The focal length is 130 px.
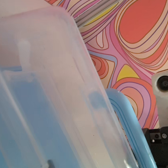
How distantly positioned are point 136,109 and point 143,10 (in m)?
0.445

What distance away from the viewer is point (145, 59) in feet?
1.978

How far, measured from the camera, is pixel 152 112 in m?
0.597

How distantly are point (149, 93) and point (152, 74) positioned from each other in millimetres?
88

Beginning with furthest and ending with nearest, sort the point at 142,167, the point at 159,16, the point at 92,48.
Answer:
the point at 92,48
the point at 159,16
the point at 142,167

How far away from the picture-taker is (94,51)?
0.728 metres

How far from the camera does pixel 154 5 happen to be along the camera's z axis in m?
0.576

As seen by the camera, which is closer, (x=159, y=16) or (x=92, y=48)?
(x=159, y=16)

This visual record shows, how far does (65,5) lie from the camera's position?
623mm

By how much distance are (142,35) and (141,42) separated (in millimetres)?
32

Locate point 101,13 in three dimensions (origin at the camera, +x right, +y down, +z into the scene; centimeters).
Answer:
(9.6, -33.6, 69.8)

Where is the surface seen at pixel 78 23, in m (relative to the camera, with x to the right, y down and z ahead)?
(-0.019, -0.297, 0.740)

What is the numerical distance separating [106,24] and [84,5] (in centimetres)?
13.1

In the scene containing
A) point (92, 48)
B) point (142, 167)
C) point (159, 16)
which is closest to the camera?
point (142, 167)

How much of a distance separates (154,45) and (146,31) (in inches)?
2.94

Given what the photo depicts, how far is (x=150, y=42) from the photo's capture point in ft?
1.931

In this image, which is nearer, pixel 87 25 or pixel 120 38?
pixel 120 38

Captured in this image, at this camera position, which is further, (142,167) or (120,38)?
(120,38)

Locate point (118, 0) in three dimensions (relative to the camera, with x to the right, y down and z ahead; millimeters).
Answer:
(168, -374, 640)

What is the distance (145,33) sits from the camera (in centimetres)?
59.8

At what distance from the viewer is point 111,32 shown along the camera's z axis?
0.678 m

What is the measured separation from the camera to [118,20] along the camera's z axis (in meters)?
0.658
